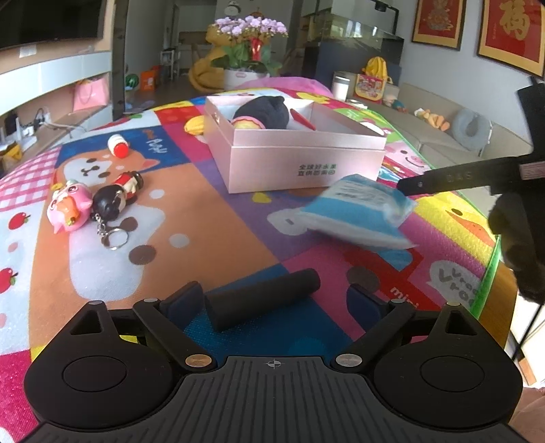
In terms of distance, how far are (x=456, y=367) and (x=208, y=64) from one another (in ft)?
7.00

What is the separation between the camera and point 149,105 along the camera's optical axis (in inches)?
95.31

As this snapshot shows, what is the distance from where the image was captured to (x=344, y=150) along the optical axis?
27.1cm

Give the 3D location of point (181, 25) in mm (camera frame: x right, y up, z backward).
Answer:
(-2026, 4423, -4071)

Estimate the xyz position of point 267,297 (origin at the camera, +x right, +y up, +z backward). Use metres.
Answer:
(-0.003, -0.043, -0.145)

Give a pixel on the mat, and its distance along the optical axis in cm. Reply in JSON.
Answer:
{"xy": [190, 218], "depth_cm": 22.0}

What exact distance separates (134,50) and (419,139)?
12.982ft

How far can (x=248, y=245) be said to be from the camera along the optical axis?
203 mm

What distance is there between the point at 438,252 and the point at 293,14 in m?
5.75

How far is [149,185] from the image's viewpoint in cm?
25.4

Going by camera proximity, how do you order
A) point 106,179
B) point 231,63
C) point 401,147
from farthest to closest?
point 231,63
point 401,147
point 106,179

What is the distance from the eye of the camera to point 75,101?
4.827ft

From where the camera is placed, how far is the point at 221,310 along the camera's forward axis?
5.12 inches

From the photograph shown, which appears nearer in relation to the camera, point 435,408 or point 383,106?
point 435,408

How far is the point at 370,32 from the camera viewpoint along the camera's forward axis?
2069mm

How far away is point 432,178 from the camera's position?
0.19 metres

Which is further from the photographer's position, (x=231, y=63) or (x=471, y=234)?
(x=231, y=63)

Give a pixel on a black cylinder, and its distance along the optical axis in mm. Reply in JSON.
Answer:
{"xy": [264, 300], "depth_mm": 144}

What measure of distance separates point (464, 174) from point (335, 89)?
988 mm
